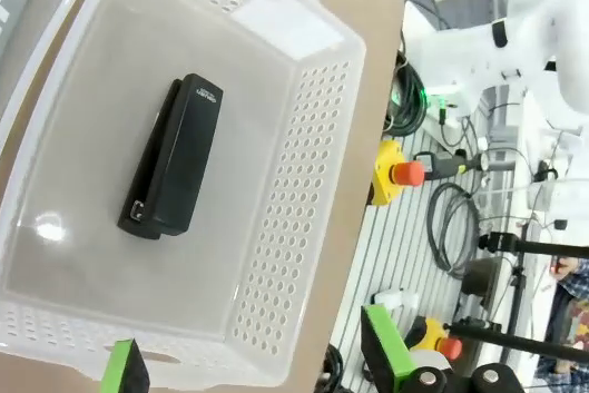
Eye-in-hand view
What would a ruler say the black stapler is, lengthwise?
4.7 in

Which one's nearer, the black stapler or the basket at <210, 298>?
The black stapler

